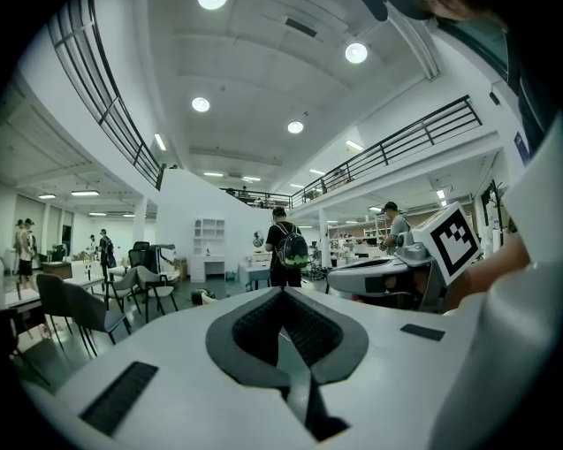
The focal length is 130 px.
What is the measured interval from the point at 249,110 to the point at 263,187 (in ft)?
19.142

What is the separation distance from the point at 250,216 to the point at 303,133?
4.380m

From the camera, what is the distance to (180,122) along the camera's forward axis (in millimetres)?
3856

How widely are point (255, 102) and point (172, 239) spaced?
5504 millimetres

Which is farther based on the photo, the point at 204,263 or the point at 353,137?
the point at 353,137

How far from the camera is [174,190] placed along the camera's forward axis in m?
3.747

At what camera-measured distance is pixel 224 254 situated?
165.11 inches

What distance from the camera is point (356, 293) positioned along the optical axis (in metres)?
0.138

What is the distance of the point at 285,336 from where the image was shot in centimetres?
139.6

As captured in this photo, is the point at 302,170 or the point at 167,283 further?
the point at 302,170

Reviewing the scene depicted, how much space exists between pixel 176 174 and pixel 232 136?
3.226 m

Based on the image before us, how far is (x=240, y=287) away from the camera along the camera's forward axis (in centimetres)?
325.9

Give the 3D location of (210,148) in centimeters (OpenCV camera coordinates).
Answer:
(-377.3, -409.1, 603.8)

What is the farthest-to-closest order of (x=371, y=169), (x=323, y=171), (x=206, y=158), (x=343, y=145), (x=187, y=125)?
(x=323, y=171) → (x=206, y=158) → (x=343, y=145) → (x=187, y=125) → (x=371, y=169)

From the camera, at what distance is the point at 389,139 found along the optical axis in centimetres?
275.5

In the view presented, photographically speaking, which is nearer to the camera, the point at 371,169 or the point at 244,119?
the point at 371,169

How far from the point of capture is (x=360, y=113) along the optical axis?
3.316 metres

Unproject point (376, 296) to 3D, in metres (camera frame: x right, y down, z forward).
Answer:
(0.109, 0.083, 0.125)

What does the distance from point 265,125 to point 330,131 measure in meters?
2.780

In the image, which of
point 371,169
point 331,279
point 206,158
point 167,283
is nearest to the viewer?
point 331,279

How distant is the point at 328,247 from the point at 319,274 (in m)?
1.207

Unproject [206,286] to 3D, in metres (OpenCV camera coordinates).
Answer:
(-1.986, 1.654, 3.110)

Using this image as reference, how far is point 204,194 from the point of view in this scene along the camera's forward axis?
4182 mm
